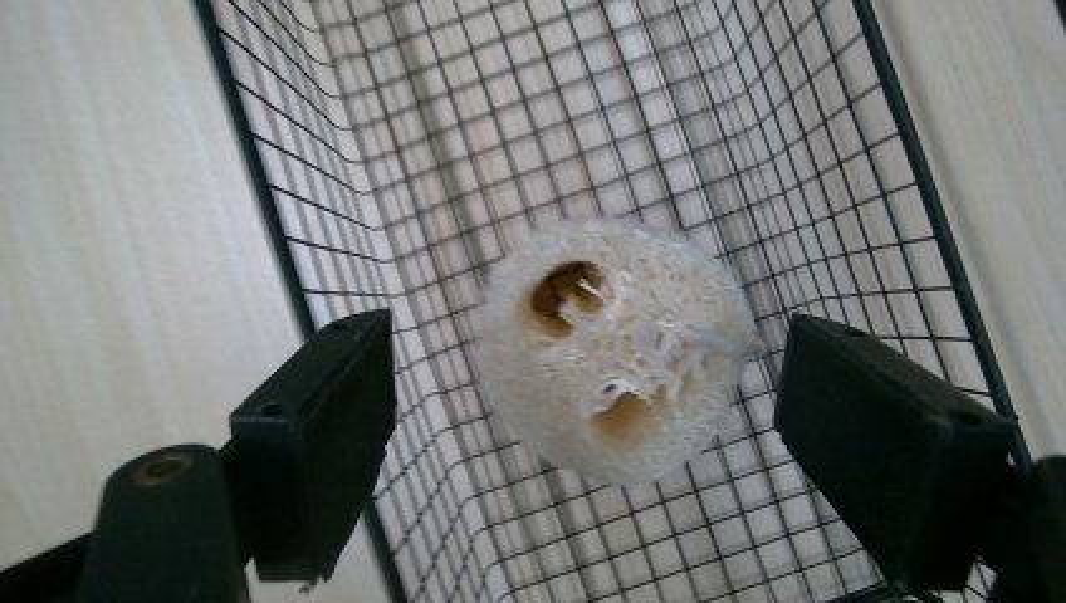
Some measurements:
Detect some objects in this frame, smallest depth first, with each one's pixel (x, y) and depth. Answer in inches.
1. white loofah sponge: [614, 350]; 4.8 in
2. black wire basket: [395, 149]; 8.1 in

